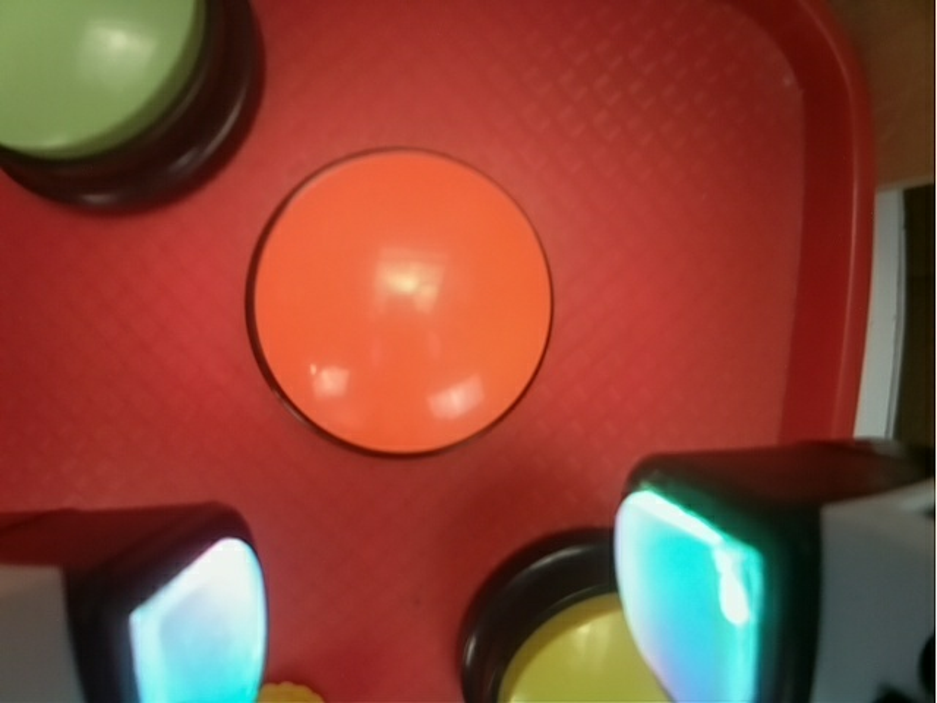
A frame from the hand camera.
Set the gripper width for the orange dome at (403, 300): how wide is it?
Best guess: 7.4 centimetres.
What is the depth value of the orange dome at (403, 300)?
Roughly 11.8 centimetres from the viewpoint.
